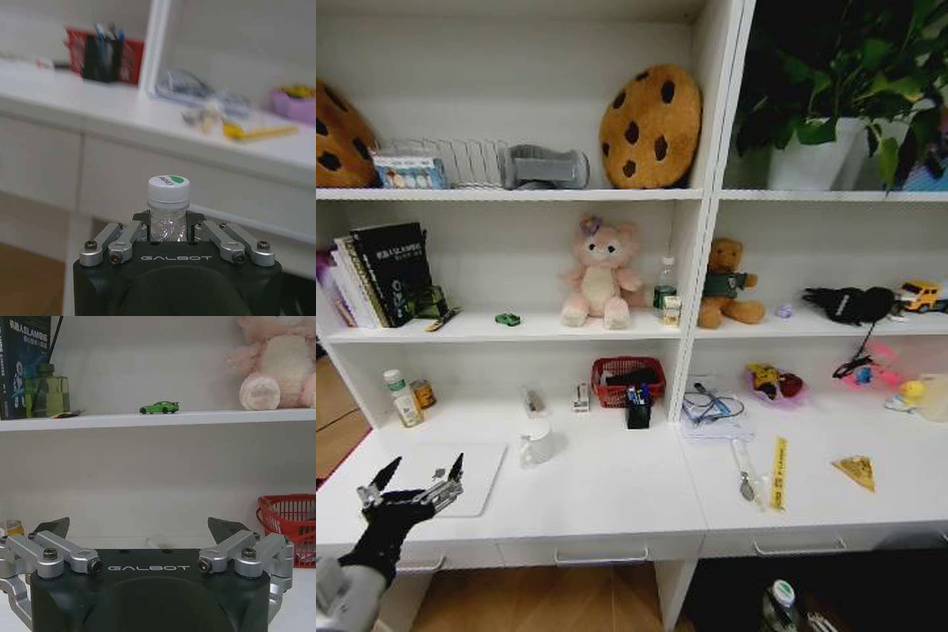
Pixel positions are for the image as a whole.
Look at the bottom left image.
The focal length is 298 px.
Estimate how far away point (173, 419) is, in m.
0.532
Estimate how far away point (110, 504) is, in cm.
81.9
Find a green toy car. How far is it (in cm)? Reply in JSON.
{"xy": [160, 408], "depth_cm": 58.7}
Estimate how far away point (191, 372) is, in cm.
74.3
